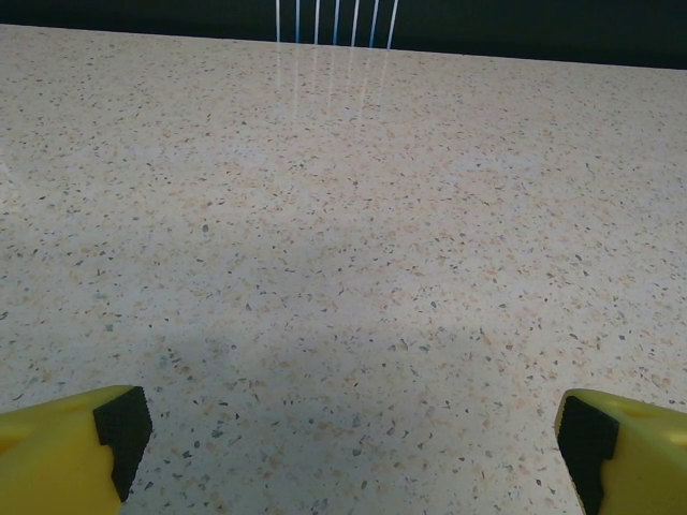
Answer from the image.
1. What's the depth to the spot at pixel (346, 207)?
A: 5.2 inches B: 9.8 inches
B
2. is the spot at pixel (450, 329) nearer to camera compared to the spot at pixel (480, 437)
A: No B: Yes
A
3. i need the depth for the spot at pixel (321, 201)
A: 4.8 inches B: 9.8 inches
B
